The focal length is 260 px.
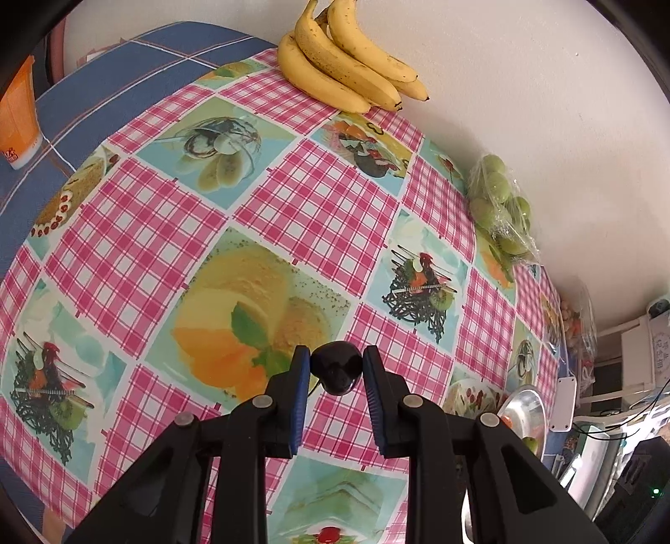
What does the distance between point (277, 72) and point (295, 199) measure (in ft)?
0.763

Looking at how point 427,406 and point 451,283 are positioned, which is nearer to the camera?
point 427,406

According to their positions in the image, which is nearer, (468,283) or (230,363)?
(230,363)

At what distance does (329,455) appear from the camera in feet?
0.532

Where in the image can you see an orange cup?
[16, 121]

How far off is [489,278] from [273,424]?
1.087 ft

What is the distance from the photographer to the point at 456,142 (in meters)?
0.345

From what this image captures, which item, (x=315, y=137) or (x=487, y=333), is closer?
(x=315, y=137)

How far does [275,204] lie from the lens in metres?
0.201

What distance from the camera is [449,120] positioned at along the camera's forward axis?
1.046 ft

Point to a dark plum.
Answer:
(337,370)

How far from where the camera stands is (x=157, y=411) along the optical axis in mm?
123

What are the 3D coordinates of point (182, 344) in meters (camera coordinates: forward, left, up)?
(0.145, 0.099, -0.037)

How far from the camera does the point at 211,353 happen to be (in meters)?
0.151

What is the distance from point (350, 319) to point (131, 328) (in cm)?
16.4

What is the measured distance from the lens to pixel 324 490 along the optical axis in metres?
0.151

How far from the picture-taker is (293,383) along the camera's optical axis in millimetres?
85

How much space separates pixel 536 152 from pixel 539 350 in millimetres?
344

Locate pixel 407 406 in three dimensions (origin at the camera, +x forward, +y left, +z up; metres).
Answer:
(0.071, -0.022, -0.036)
